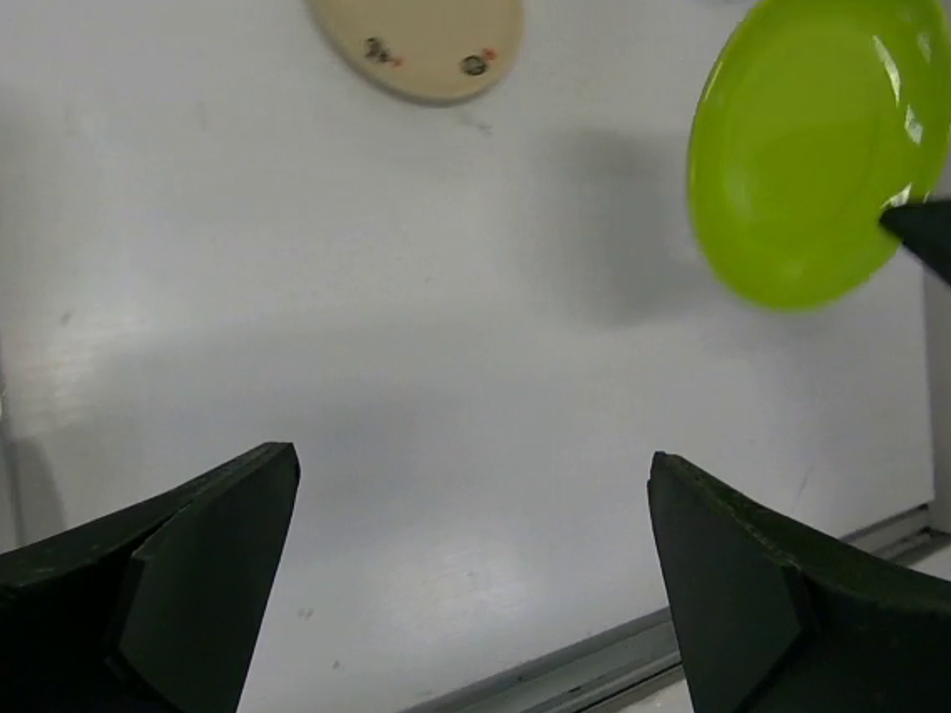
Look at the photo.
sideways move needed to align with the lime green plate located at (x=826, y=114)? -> Right: 16.2 centimeters.
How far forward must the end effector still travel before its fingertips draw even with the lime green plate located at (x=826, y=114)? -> About 21.8 centimeters.
